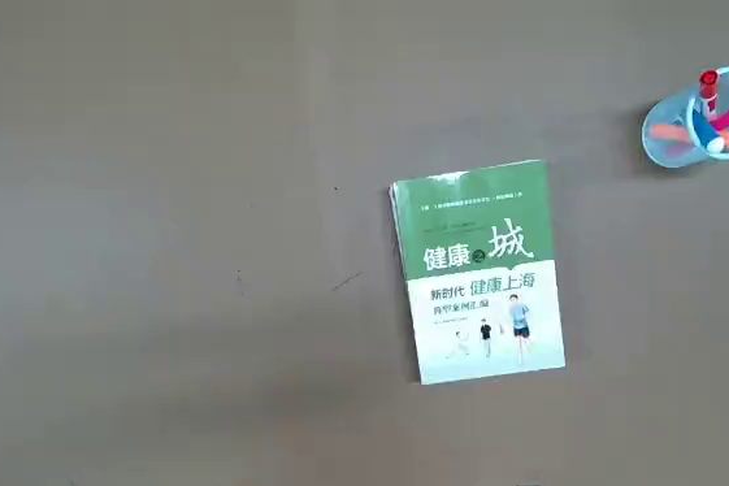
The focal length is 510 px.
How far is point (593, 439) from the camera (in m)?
0.659
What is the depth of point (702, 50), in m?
0.589
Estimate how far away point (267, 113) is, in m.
0.593
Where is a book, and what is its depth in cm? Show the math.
Position in the image: (473, 228)
Endpoints: (466, 171), (493, 375)
Size in the image = √((493 - 466)² + (375 - 171)²) = 206 px
Physical size ≈ 23.9 cm
Distance = focal length · physical size / size in the image = 510 · 23.9 / 206 = 59.2 cm
